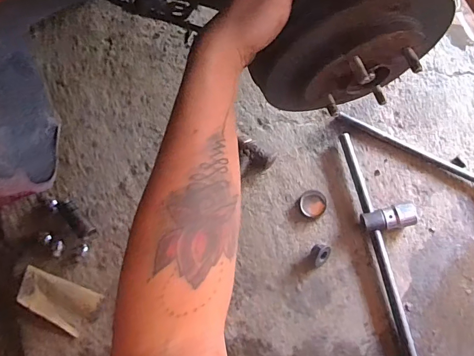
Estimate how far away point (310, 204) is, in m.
0.737
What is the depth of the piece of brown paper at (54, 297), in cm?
65.7
